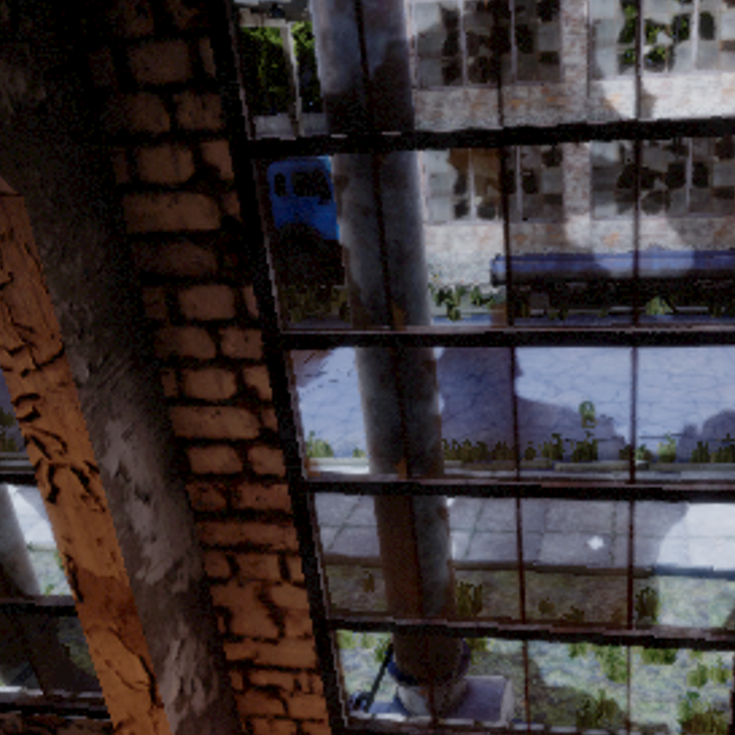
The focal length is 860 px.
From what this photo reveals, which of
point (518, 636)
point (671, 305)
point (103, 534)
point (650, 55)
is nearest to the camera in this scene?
point (103, 534)

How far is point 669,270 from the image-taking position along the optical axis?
21069mm

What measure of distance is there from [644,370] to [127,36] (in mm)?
14730

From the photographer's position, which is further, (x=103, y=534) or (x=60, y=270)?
(x=103, y=534)

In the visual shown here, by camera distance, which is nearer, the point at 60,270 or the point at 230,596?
the point at 60,270

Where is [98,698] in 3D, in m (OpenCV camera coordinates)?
(-2.09, 2.65, 6.91)

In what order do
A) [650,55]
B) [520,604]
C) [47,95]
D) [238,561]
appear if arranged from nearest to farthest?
[47,95] < [238,561] < [520,604] < [650,55]

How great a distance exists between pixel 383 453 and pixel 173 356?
1.75 metres

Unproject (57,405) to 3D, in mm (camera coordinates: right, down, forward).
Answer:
(-1596, 226, 4794)

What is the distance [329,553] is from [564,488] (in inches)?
288

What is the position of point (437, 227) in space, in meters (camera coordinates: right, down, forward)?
(2.11, -3.84, 24.70)

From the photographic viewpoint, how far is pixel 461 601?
33.4 feet

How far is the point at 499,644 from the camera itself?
9702mm

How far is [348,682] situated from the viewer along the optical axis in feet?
31.0

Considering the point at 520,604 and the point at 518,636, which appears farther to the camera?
the point at 520,604

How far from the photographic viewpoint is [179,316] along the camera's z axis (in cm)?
534

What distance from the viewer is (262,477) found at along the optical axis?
5.57m

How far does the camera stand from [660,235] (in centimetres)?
2296

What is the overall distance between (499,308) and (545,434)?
8.54 m

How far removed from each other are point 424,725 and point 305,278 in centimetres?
2227

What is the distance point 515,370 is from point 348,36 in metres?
13.6

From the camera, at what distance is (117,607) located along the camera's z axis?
205 inches

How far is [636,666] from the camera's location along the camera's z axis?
29.5ft
